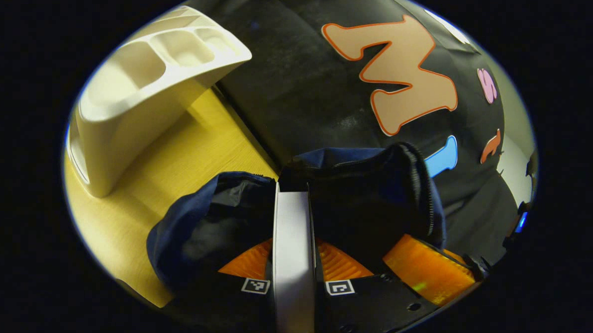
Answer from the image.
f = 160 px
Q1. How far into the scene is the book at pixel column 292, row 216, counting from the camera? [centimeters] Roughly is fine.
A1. 13

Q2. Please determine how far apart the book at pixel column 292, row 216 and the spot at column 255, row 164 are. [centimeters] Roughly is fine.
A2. 30

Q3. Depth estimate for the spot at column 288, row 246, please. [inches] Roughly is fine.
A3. 4

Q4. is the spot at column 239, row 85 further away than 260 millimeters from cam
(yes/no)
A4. yes

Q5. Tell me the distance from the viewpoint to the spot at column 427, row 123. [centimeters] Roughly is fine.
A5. 32

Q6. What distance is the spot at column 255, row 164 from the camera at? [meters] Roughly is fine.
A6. 0.41

